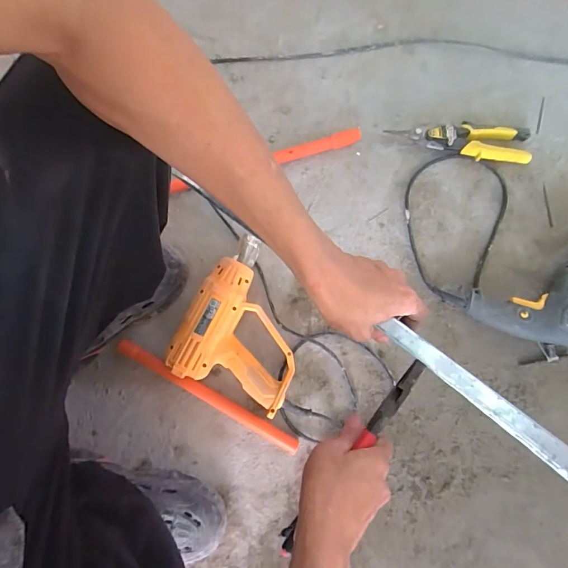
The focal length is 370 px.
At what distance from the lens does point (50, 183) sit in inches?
10.25

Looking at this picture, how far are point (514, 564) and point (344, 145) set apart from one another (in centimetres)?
70.9

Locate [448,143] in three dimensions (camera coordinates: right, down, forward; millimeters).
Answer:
(290, -247, 656)

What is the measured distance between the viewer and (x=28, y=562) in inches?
10.63

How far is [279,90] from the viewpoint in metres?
0.694

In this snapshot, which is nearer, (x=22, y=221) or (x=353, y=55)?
(x=22, y=221)

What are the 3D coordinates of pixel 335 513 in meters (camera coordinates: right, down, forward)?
(0.038, 0.171, 0.277)

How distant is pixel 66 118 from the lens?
0.255m

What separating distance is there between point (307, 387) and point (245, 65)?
603 millimetres

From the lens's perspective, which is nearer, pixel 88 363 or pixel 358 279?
pixel 358 279

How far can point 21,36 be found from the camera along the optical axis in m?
0.192

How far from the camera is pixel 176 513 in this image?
52.0 centimetres

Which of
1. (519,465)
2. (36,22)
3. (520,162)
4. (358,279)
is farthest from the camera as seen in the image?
(520,162)

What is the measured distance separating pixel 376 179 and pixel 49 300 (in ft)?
1.815

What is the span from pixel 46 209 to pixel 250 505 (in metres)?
0.508

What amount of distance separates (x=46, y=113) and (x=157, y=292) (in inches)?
14.56

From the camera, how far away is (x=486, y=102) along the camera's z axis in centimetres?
70.1

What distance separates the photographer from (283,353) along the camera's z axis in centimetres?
57.9

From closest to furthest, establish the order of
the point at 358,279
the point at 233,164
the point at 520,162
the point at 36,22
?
the point at 36,22 < the point at 233,164 < the point at 358,279 < the point at 520,162

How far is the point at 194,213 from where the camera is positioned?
659 mm

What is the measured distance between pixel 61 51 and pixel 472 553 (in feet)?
2.464

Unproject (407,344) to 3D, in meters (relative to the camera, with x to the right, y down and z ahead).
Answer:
(0.117, 0.057, 0.353)

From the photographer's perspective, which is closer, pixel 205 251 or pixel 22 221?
pixel 22 221
